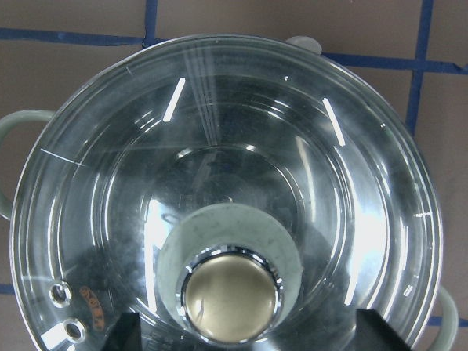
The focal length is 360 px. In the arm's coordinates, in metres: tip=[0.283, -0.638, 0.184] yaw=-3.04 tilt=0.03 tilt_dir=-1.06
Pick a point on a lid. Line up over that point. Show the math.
Lid: pixel (273, 193)
Spot straight below the gripper: (246, 321)
Offset right in the picture ≈ 0.030 m
Offset up in the picture ≈ 0.046 m
Picture right, in the arm's axes = (cos(yaw), sin(yaw)) = (cos(-3.04), sin(-3.04)) = (-0.995, -0.101)
Picture up, in the arm's axes = (-sin(yaw), cos(yaw)) = (0.101, -0.995)
Move = offset right × picture right + offset up × picture up = 0.030 × (-0.995, -0.101) + 0.046 × (0.101, -0.995) = (-0.025, -0.049) m
Target = tip + move = (0.283, -0.638) + (-0.025, -0.049) = (0.258, -0.687) m
Distance to move = √((-0.025)² + (-0.049)²) = 0.055 m
Already lined up (within 0.02 m)? 0.055 ≥ 0.02, so no
